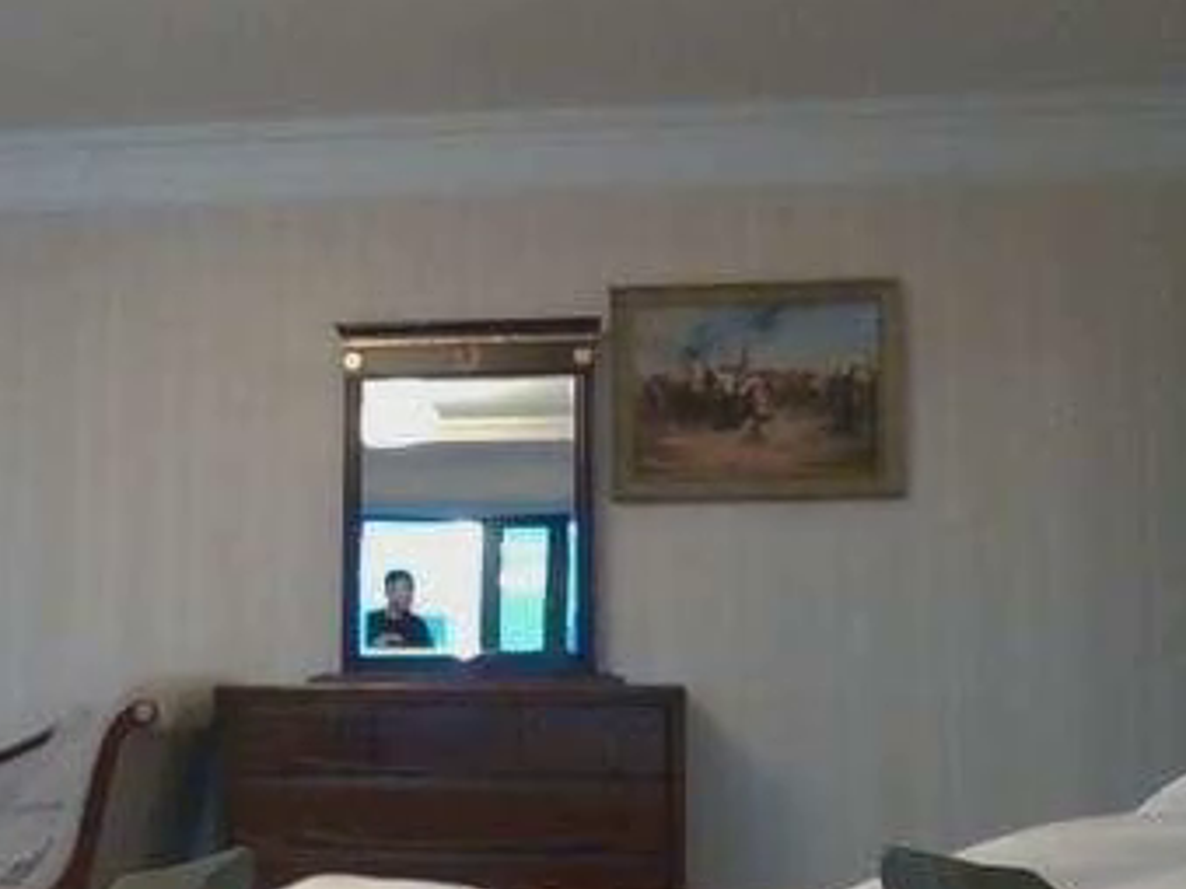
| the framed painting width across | 2.5 feet. |
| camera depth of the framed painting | 12.4 feet. |
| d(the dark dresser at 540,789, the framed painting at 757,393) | 4.2 feet. |
